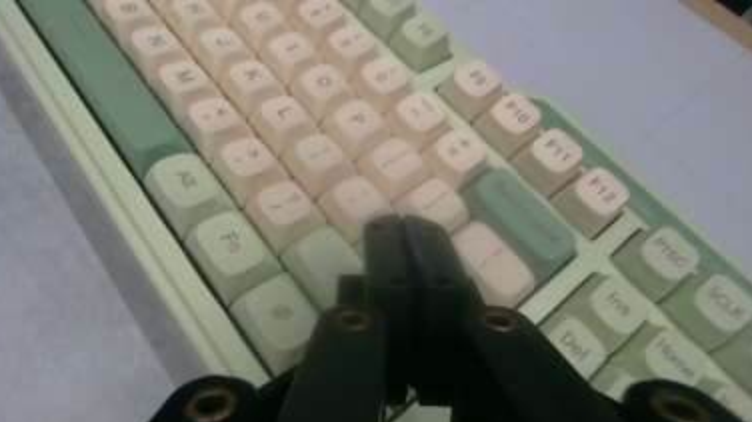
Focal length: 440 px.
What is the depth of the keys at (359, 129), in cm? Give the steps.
Physical size ~ 1.7 cm
Edges: (339, 109), (374, 144)
Size in the image = sqrt((374 - 339)**2 + (144 - 109)**2) = 49 px
Depth = focal length * physical size / size in the image = 440 * 1.7 / 49 = 15.3 cm
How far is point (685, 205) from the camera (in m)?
0.202
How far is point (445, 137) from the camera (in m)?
0.140
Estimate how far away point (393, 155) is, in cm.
13.6
